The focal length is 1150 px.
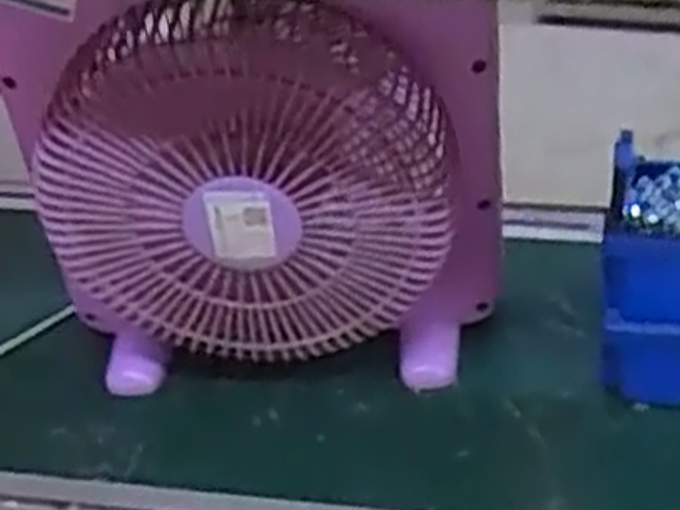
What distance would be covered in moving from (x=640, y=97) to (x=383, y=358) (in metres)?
0.50

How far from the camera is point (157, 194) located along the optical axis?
701mm

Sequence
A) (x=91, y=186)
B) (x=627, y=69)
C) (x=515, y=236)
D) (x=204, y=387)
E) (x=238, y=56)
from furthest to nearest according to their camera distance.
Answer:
(x=627, y=69) > (x=515, y=236) > (x=204, y=387) > (x=91, y=186) > (x=238, y=56)

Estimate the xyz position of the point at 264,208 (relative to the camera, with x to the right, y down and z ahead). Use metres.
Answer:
(-0.044, -0.028, 0.691)

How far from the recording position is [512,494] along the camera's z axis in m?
0.72

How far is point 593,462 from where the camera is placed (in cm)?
73.7

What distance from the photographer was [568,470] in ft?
2.41

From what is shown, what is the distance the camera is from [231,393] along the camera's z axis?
801 mm

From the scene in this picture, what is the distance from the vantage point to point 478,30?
70.0cm

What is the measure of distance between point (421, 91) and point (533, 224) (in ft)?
0.99

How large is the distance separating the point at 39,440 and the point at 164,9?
31.5 cm

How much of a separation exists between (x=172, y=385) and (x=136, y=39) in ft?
0.81

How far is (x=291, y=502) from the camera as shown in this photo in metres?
0.73

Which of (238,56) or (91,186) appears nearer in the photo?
(238,56)

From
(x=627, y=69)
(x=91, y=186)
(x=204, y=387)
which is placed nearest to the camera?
(x=91, y=186)

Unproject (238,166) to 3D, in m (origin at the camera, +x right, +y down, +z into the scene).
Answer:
(-0.061, -0.053, 0.696)

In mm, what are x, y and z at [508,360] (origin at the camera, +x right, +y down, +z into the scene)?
(120, 75, 817)

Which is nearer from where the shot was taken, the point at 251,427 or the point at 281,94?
the point at 281,94

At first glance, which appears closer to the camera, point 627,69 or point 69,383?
point 69,383

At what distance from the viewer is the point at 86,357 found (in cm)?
86.6

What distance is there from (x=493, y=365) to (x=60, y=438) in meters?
0.30

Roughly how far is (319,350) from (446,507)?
13.8cm

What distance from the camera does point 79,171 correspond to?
0.71 meters
